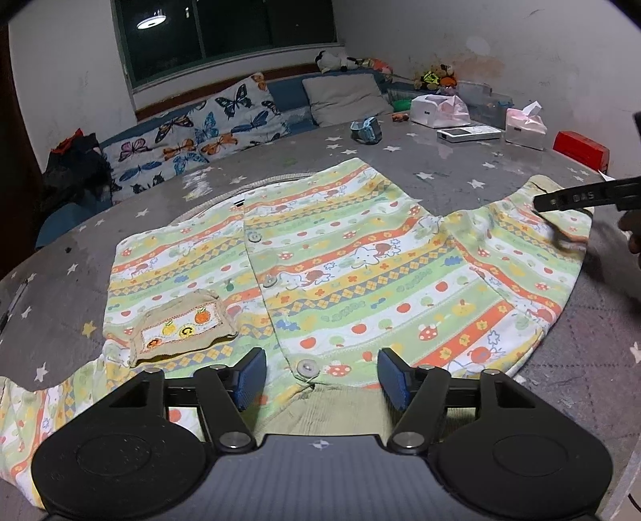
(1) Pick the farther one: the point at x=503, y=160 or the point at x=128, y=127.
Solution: The point at x=128, y=127
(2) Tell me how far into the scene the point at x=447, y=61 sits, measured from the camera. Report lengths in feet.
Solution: Roughly 5.2 feet
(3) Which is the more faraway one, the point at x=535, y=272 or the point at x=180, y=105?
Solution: The point at x=180, y=105
